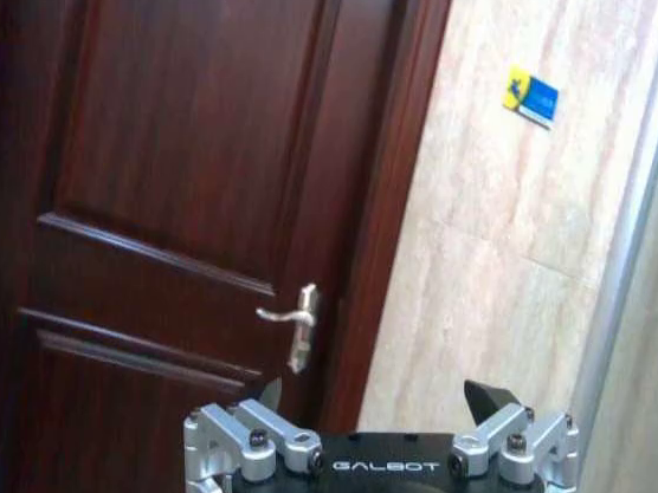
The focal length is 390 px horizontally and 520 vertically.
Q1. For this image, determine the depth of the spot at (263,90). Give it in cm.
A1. 75.9 centimetres

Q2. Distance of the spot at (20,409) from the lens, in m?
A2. 0.712 metres

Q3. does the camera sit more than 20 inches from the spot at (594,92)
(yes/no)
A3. Yes

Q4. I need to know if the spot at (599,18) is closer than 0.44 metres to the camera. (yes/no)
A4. No

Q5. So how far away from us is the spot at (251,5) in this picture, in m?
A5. 0.747 metres

